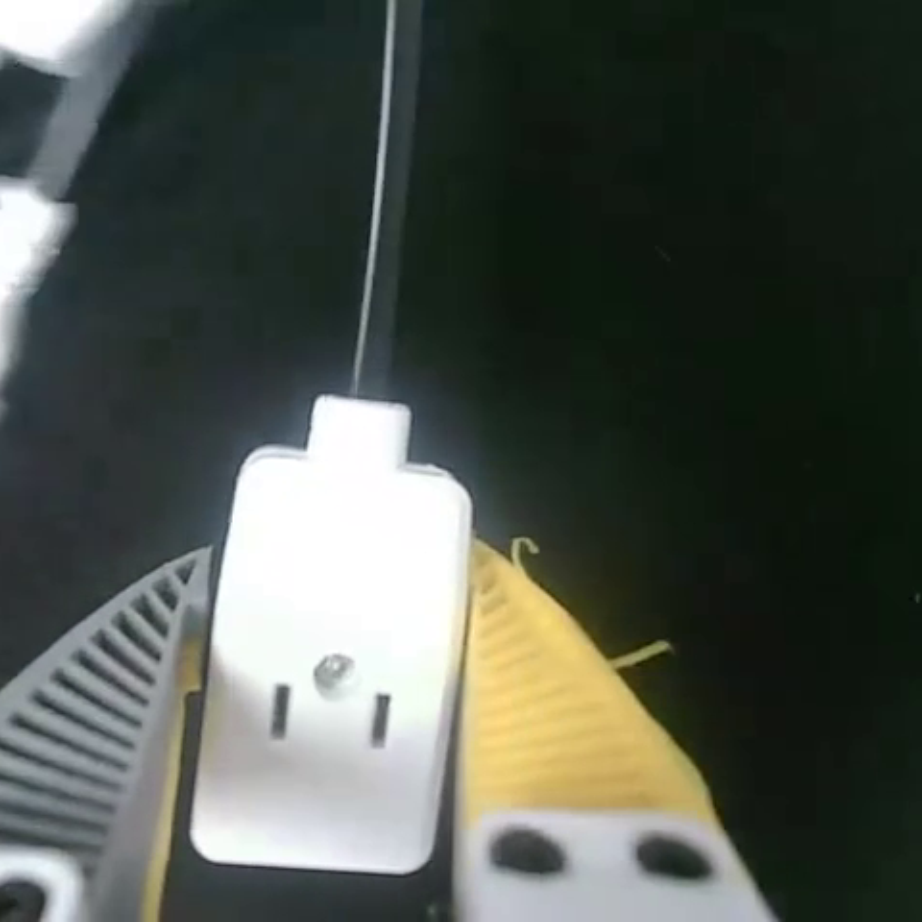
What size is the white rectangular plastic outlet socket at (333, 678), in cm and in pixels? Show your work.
Real span ≈ 6.1 cm
Edges: (313, 869), (363, 403)
Span in the image = √((363 - 313)² + (869 - 403)²) = 469 px
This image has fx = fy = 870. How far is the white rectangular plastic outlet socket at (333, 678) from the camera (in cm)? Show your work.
Distance from the camera = focal length · real span / span in the image = 870 · 6.1 / 469 = 11.3 cm
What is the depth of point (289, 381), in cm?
15.4
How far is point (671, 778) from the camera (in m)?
0.085
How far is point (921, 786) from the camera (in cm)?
17.4
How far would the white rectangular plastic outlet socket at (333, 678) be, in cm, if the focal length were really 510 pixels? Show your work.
Distance from the camera = focal length · real span / span in the image = 510 · 6.1 / 469 = 6.6 cm
